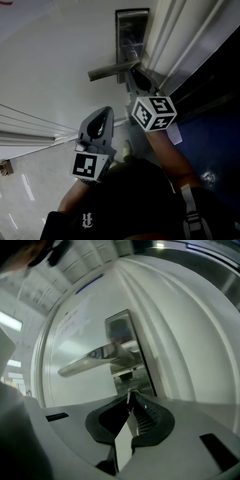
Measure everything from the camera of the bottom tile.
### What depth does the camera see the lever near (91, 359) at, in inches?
3.7 in or so.

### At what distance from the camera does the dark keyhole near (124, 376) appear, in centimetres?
12.9 cm from the camera.

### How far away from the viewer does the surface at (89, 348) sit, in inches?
Depth: 8.0 in.

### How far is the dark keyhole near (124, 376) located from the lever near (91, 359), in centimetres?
They're about 6.7 cm apart.

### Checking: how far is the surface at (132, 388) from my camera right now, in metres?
0.118 m.

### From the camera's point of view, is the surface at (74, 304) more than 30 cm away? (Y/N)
Y

